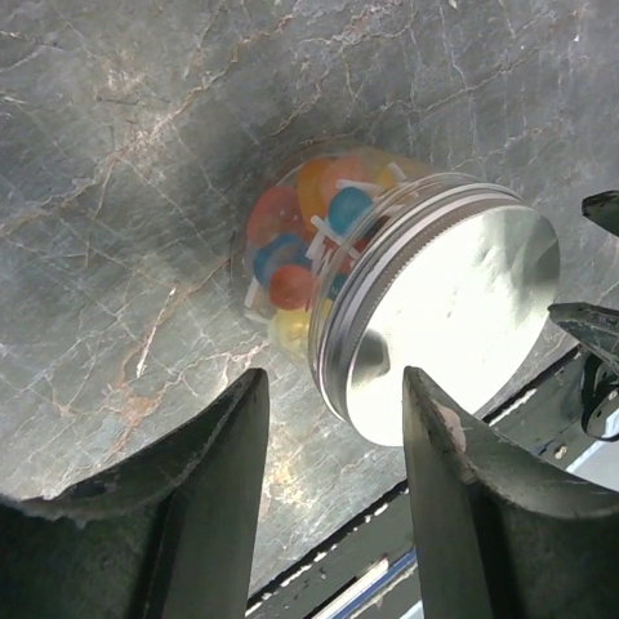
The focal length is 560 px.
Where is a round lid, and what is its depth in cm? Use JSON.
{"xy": [446, 295], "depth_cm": 15.0}
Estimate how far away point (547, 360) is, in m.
0.350
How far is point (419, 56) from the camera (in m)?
0.200
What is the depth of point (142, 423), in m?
0.194
